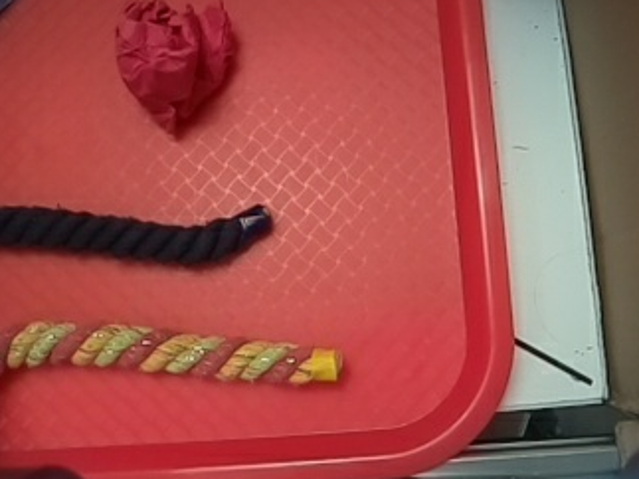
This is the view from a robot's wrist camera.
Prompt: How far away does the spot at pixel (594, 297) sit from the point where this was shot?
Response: 28.0 centimeters

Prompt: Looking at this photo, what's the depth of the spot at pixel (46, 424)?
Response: 28.1 centimeters

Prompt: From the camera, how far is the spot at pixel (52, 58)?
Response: 30.4 centimeters

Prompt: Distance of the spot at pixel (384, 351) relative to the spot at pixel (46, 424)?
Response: 15.1 centimeters

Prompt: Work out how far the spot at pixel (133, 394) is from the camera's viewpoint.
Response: 28.0 centimeters

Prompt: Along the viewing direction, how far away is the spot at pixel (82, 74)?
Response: 30.2 centimeters

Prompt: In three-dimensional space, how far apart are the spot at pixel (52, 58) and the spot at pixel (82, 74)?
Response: 1.7 centimeters

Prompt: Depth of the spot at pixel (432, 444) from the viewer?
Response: 26.4 centimeters

